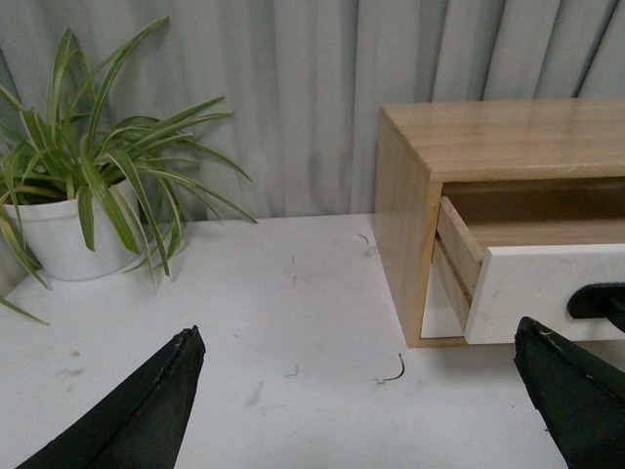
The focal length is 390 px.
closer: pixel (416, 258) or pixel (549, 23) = pixel (416, 258)
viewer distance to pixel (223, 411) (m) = 0.369
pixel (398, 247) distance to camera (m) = 0.454
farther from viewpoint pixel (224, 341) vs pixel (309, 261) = pixel (309, 261)
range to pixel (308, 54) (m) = 0.545
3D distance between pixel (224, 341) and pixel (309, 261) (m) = 0.183
